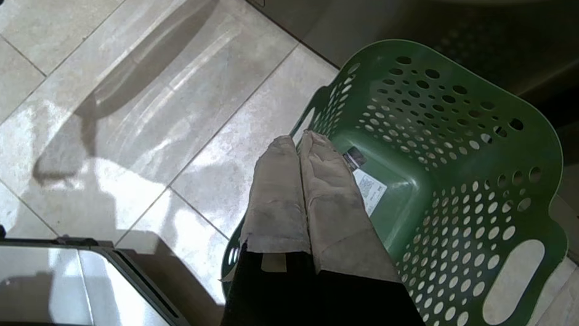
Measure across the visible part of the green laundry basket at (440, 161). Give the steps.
True size: about 31.6 cm
Opposite edges: (369, 45), (533, 310)
Size in the image = sqrt((533 - 369)^2 + (310 - 45)^2) = 312 px
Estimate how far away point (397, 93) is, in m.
0.547
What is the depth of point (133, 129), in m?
0.762
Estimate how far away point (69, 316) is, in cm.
46.4
